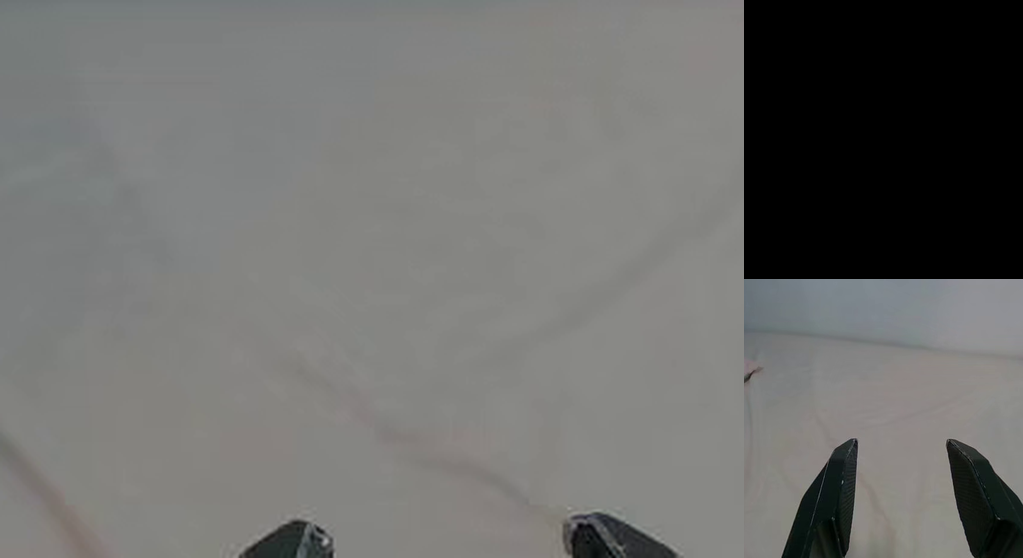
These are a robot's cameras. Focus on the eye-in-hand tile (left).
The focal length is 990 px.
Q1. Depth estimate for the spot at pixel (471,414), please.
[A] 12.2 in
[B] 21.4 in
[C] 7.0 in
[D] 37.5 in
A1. [B] 21.4 in

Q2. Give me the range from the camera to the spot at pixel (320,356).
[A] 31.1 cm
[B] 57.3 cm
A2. [B] 57.3 cm

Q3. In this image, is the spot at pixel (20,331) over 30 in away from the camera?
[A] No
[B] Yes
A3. [A] No

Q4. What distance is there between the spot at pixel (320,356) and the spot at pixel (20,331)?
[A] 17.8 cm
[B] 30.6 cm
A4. [A] 17.8 cm

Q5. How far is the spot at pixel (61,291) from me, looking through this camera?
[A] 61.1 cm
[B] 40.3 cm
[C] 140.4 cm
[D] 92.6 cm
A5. [A] 61.1 cm

